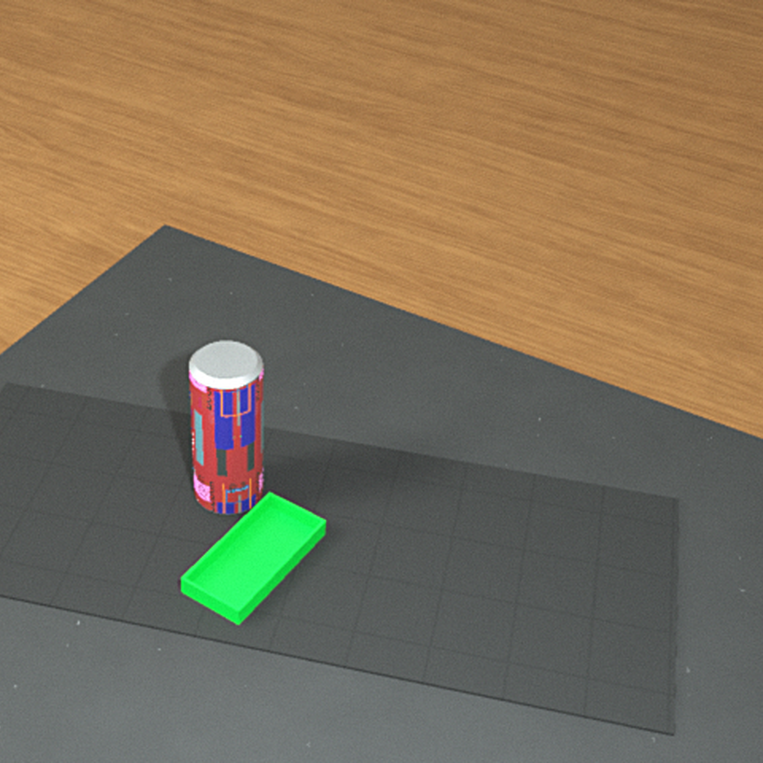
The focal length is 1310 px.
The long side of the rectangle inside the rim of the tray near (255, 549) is 10 cm.
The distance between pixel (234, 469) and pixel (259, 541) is 6 cm.
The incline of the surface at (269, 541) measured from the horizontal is 0°.
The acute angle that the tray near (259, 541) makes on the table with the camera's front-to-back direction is 29°.
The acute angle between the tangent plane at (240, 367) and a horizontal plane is 1°.
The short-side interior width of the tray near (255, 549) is 5 cm.
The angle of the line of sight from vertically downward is 51°.
